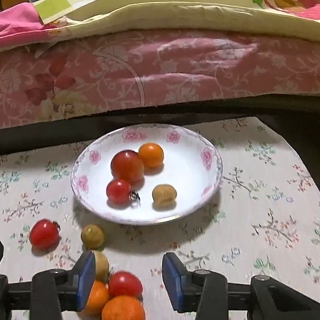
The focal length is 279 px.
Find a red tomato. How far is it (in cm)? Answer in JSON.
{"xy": [44, 234], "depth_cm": 29.4}
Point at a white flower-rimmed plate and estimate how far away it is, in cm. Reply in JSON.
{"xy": [81, 174], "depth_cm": 34.8}
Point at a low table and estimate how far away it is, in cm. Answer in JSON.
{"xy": [291, 234], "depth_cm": 26.5}
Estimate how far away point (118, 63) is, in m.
0.356
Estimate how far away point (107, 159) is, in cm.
38.3
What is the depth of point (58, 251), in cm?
29.9
